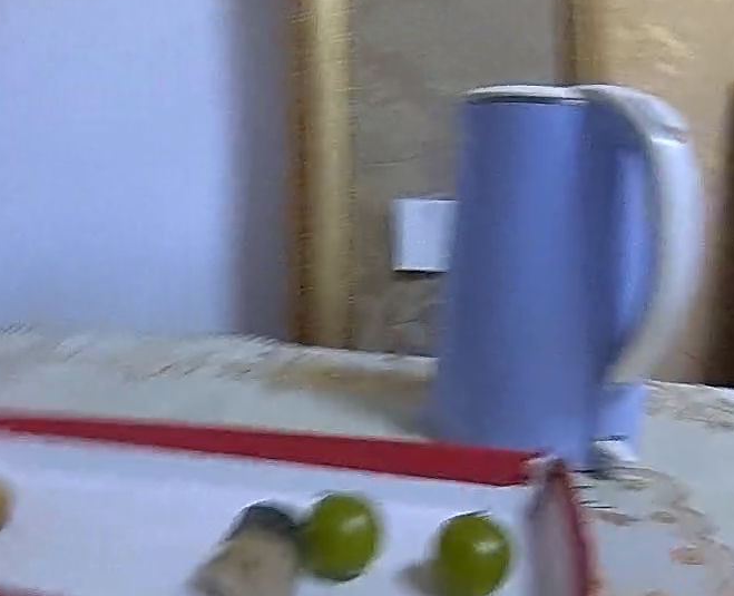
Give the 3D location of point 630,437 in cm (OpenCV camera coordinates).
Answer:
(17.2, 8.1, 51.3)

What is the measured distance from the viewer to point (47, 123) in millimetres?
1091

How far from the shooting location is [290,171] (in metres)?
1.04

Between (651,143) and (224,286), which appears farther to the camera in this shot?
(224,286)

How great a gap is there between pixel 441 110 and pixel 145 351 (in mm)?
515

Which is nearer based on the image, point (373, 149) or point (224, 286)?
point (373, 149)

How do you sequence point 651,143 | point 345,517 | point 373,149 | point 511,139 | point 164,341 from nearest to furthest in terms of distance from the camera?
point 345,517
point 651,143
point 511,139
point 164,341
point 373,149

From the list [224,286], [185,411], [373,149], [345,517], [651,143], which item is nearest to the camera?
[345,517]

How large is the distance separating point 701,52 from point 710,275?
0.32m

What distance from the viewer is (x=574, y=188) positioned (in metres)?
0.49

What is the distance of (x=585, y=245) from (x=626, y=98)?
0.301ft

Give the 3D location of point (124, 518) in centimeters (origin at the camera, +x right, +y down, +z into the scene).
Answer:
(-11.7, 10.6, 38.2)

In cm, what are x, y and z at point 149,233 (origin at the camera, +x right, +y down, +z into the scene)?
(-29.4, -9.3, 112.0)

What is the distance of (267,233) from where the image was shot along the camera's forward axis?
1.14m

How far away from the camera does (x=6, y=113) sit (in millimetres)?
1083

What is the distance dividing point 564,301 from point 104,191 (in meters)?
0.79

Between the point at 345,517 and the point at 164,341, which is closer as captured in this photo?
the point at 345,517

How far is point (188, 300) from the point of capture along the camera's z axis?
1.13 metres

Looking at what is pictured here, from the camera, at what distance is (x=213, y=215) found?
3.690ft

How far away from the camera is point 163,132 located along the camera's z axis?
1.11 meters

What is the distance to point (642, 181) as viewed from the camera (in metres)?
0.45

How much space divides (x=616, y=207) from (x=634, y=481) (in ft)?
0.53

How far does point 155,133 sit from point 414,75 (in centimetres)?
35.8
